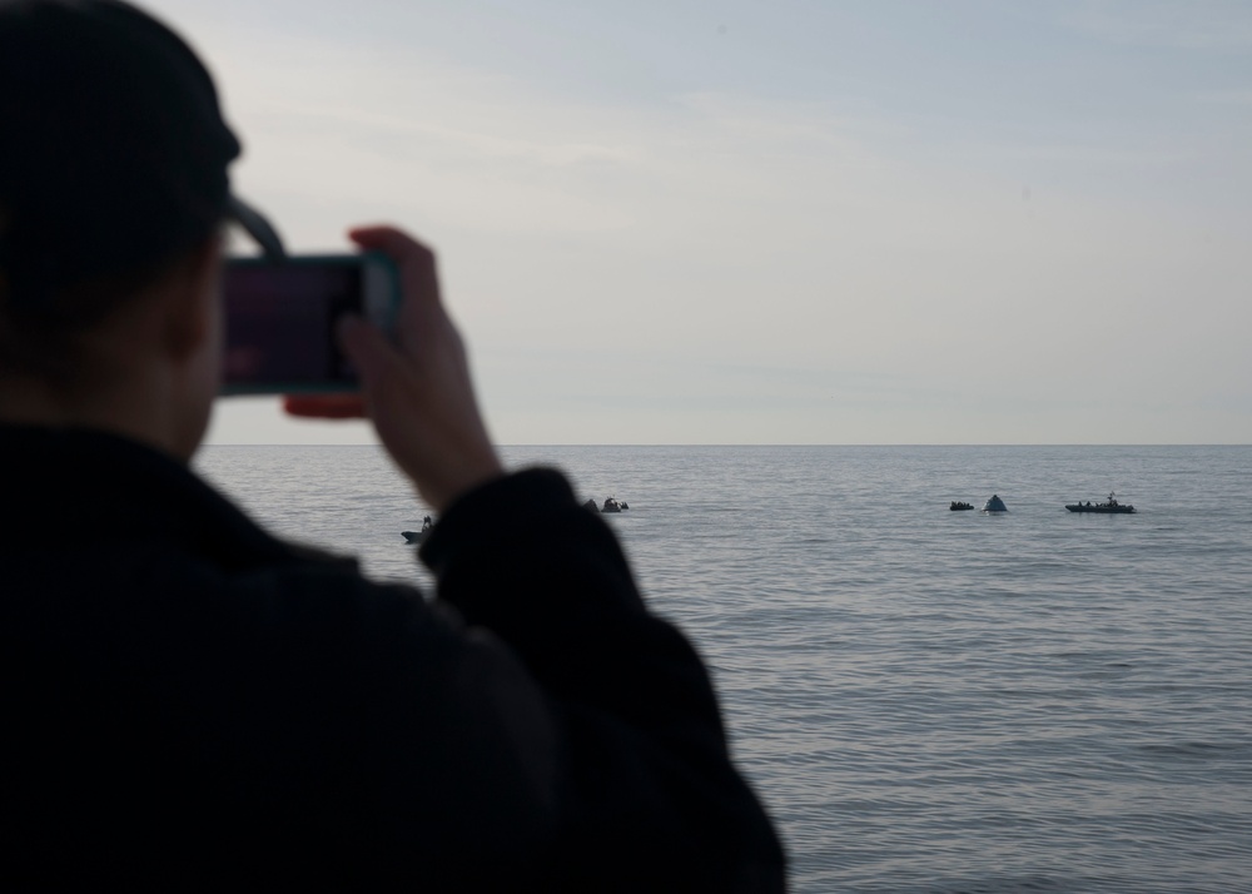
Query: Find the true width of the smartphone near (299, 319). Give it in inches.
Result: 3.1 in.
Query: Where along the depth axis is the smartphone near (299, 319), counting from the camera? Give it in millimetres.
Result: 1013 mm.
